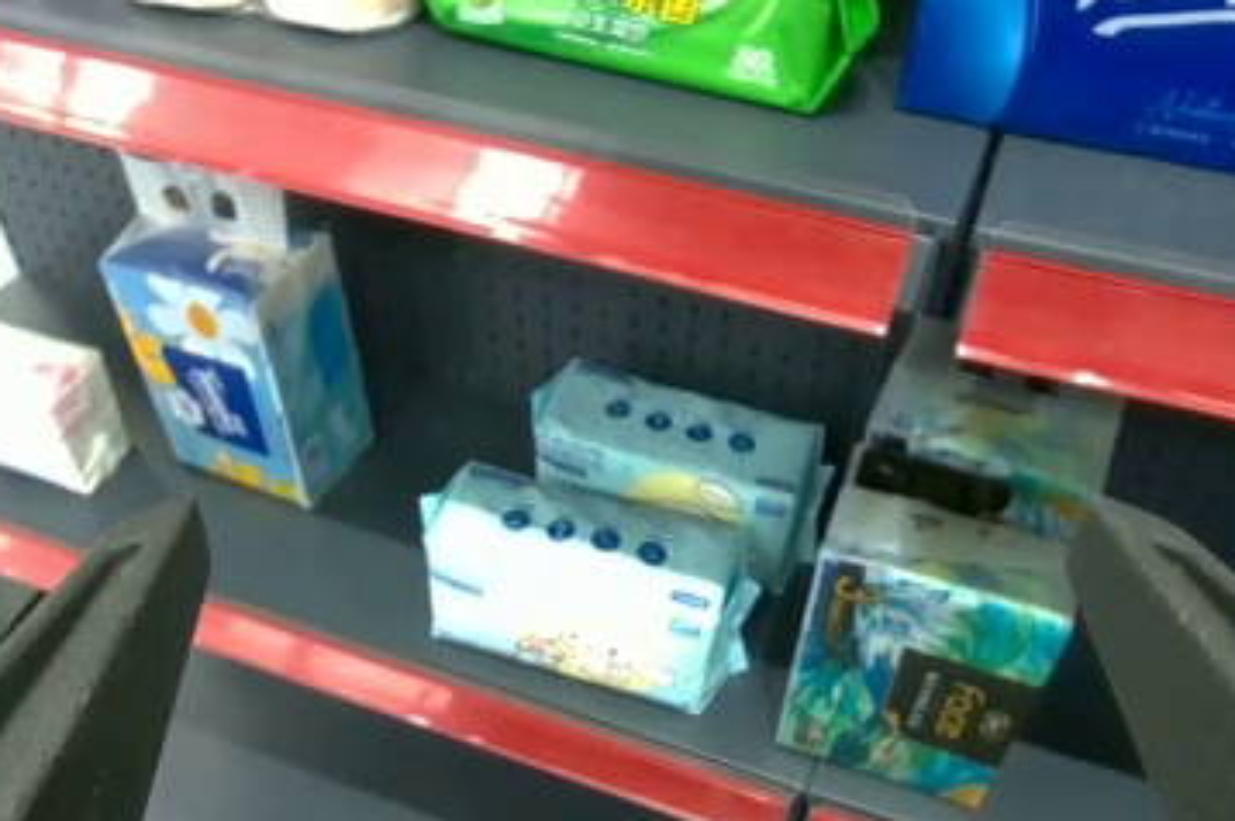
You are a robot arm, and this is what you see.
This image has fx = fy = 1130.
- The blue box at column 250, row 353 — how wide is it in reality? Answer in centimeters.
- 15.6 cm
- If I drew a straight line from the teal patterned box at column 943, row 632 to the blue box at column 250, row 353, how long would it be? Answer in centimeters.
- 47.6 cm
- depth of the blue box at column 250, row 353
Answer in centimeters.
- 75.6 cm
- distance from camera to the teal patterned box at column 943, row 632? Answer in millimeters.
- 593 mm
